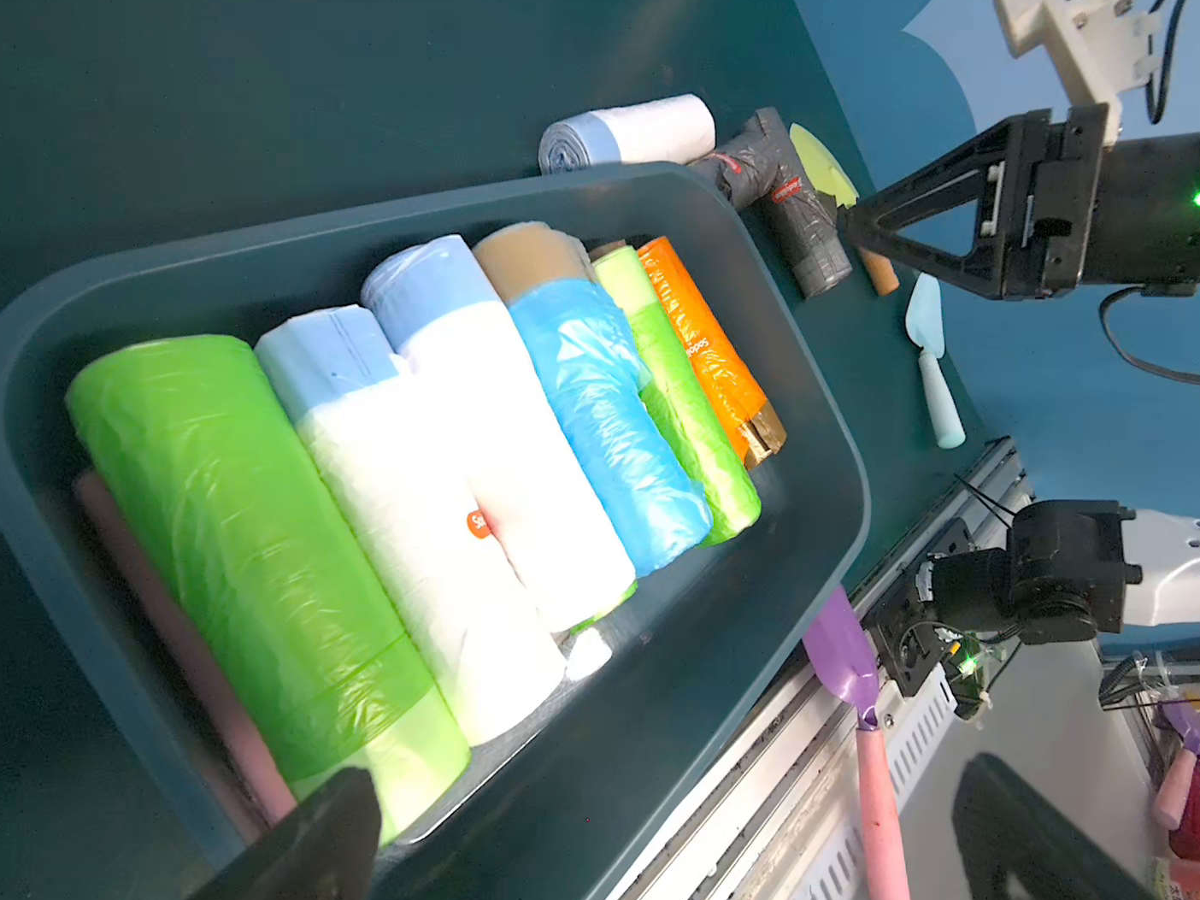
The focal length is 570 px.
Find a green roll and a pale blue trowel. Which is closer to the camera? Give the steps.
Green roll: pixel (202, 461), depth ≈ 15.4 cm
Pale blue trowel: pixel (926, 332), depth ≈ 62.6 cm
Comparison: 15.4 < 62.6
Answer: green roll
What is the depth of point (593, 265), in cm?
26.3
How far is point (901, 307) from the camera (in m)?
0.63
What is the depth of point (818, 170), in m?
0.58
